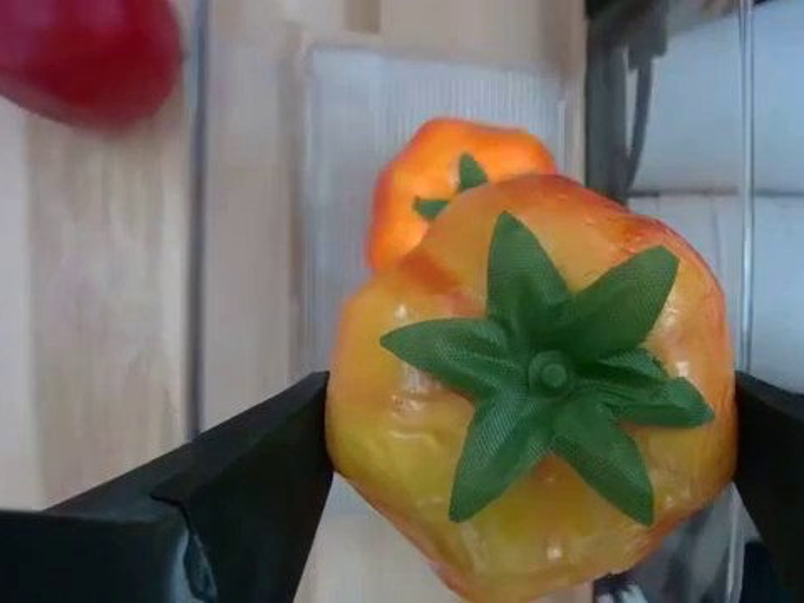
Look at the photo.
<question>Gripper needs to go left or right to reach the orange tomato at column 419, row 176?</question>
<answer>left</answer>
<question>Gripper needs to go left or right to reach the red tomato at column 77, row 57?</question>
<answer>left</answer>
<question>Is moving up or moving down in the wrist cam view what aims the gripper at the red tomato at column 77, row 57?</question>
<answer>up</answer>
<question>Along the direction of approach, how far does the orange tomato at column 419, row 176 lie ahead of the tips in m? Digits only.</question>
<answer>0.08</answer>
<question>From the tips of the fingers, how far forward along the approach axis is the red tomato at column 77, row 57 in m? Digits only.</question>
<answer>0.09</answer>
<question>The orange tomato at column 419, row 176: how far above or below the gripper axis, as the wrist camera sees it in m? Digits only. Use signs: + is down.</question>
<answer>-0.03</answer>
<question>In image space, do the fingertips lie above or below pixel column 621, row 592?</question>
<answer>above</answer>
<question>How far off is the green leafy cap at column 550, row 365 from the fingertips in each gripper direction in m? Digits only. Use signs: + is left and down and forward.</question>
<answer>(0.00, -0.02, -0.02)</answer>
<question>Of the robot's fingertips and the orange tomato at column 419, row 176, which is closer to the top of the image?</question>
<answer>the orange tomato at column 419, row 176</answer>
